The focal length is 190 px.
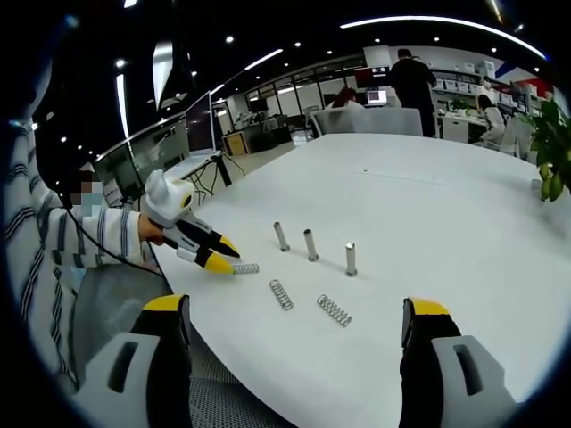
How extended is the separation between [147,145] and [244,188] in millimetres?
5839

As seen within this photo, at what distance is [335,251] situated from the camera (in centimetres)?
31.0

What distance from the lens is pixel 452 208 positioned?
0.31 meters

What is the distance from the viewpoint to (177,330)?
2.43 inches

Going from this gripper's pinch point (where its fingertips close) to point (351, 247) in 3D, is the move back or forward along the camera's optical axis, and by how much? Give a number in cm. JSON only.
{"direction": "forward", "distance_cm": 10.6}

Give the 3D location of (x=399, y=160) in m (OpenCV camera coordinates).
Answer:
(0.372, -0.200, 0.569)

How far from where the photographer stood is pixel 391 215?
0.35 metres

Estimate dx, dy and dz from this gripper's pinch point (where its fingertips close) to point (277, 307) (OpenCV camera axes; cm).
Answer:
(-2.7, 6.4, 12.1)

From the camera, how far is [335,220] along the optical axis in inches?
15.01

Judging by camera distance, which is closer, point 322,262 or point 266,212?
point 322,262

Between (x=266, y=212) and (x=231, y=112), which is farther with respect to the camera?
(x=231, y=112)

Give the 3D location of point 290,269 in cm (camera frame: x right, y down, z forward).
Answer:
(-0.4, 8.4, 30.2)

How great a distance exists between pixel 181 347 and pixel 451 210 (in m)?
0.46

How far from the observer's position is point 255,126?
4.53 metres

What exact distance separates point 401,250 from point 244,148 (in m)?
5.04

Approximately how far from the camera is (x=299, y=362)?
6.77 inches

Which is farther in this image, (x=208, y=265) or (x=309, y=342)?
(x=208, y=265)

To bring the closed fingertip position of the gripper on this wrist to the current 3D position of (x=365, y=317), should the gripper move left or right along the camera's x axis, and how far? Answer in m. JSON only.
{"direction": "right", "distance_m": 0.086}

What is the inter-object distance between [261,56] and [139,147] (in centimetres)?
433.1

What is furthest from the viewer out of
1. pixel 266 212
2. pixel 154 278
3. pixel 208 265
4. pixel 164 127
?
pixel 164 127

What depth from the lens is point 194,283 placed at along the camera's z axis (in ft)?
1.04

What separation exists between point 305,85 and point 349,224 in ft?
19.93

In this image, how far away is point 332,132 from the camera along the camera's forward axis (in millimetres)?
1647

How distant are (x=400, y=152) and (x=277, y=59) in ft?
18.82

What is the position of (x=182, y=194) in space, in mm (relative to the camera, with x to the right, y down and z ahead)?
(-167, -35, 250)

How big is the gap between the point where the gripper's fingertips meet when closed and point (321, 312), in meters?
0.12

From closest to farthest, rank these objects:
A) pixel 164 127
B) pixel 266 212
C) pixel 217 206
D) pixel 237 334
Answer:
pixel 237 334
pixel 266 212
pixel 217 206
pixel 164 127
